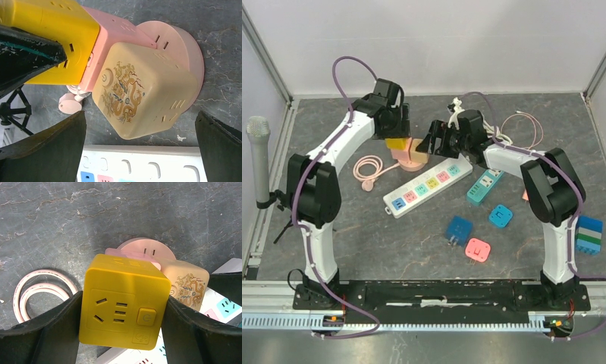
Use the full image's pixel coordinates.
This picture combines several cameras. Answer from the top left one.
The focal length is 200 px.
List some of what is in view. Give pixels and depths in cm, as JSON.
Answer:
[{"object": "pink cube adapter", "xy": [109, 44], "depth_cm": 16.1}, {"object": "beige dragon-printed cube", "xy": [142, 91], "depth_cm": 13.2}]

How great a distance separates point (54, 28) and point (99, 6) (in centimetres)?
19.1

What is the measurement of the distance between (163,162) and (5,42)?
0.517 ft

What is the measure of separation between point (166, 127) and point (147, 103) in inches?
1.96

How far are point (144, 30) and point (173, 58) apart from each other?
0.159 ft

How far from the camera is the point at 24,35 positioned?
129 mm

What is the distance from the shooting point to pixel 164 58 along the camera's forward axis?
0.523 ft

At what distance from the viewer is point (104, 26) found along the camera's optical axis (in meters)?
0.163

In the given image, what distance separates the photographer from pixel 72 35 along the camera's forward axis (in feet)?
0.501

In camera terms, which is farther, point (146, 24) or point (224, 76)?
point (146, 24)

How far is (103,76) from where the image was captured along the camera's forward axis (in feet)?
0.527

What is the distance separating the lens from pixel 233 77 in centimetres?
16.8

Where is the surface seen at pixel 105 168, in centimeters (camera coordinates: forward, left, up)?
(25.7, 1.8, -9.6)

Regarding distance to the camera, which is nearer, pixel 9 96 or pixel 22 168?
pixel 22 168

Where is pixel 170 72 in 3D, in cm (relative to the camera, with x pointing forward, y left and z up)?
(14.0, -3.5, 1.3)

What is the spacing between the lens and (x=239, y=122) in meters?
0.165

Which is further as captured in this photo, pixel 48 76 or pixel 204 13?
pixel 204 13

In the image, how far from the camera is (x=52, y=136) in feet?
0.326
